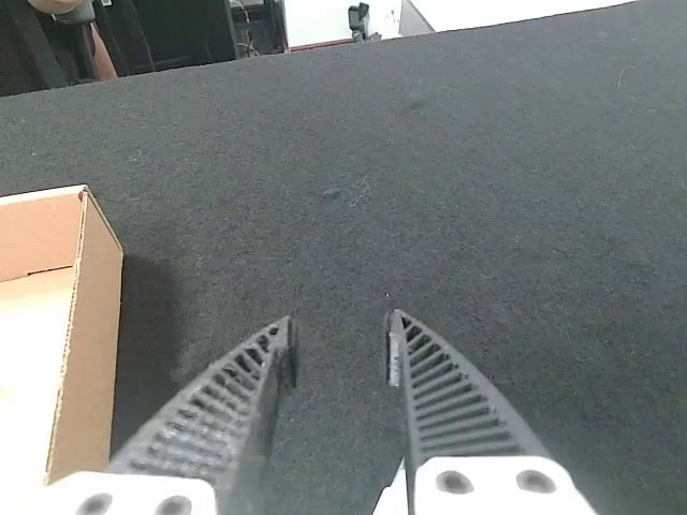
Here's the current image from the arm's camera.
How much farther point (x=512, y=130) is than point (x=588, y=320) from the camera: three inches.
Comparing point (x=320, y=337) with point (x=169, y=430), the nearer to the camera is point (x=169, y=430).
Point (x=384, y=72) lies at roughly fifteen inches from the camera.
